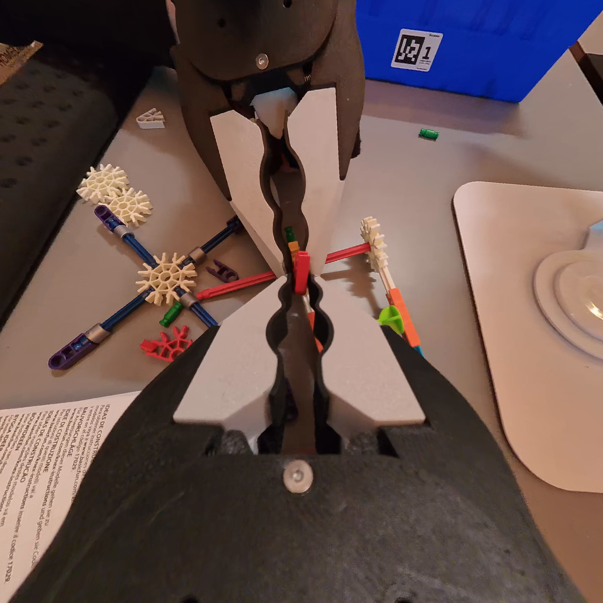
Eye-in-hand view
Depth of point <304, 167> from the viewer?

13 cm.

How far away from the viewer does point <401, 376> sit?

8 cm.

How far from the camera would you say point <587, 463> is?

14 cm.

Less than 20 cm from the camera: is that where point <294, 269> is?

Yes.

